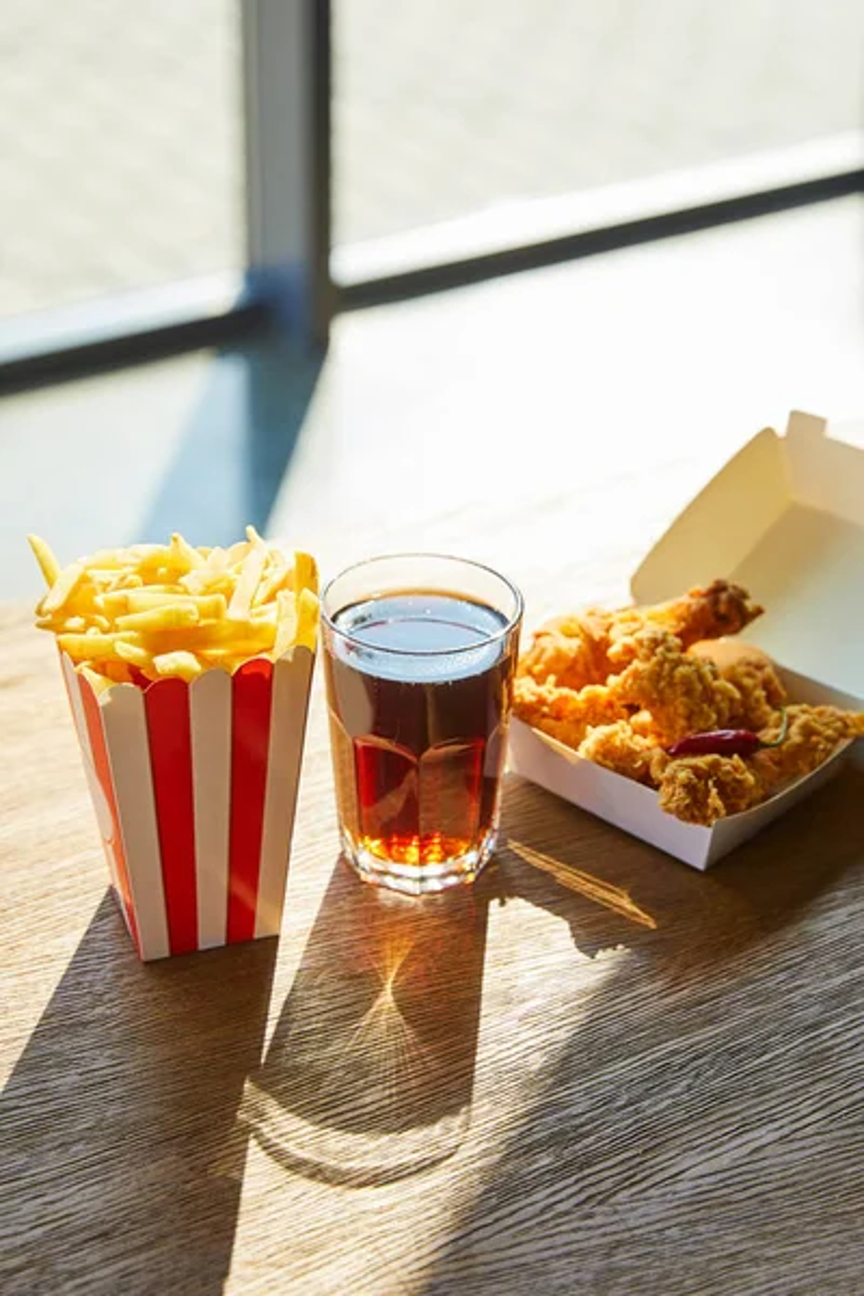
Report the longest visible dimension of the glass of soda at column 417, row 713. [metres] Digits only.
0.138
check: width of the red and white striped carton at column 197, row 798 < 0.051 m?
No.
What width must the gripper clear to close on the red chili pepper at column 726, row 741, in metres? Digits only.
0.010
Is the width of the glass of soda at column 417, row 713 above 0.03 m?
Yes.
